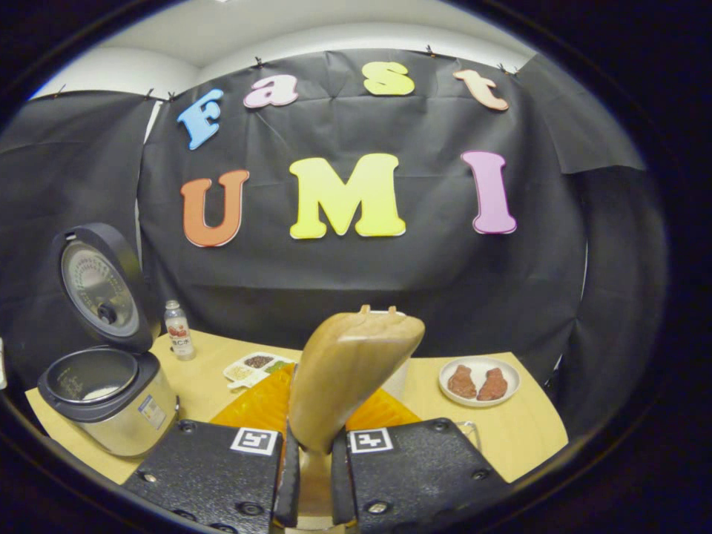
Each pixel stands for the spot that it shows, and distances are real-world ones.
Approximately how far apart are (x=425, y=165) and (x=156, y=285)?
46.77 inches

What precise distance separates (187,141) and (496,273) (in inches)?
52.84

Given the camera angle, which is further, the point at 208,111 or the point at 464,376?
the point at 208,111

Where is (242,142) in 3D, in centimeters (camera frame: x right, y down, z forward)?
(-40.0, -54.2, 71.1)

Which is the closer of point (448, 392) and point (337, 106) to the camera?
point (448, 392)

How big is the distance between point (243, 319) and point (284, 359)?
285 mm

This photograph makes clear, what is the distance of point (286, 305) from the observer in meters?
0.747

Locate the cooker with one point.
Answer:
(107, 397)

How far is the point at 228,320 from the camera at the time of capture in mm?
760

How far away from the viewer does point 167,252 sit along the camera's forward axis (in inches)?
28.93

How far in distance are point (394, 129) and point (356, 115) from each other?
0.146 m

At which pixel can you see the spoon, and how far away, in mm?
(348, 374), 62 mm

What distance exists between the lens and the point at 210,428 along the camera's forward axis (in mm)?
53

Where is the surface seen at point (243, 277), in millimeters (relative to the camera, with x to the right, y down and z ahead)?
(-377, 38, 743)

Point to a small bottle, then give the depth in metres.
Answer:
(179, 330), 0.479 metres

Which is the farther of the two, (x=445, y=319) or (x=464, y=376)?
(x=445, y=319)

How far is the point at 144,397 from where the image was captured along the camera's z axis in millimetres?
179

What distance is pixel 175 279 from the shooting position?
749mm

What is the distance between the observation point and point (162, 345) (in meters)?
0.563

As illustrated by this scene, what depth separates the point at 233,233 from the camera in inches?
29.09

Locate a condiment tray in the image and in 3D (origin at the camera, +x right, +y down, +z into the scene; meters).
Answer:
(254,365), at (-0.251, 0.292, 0.530)
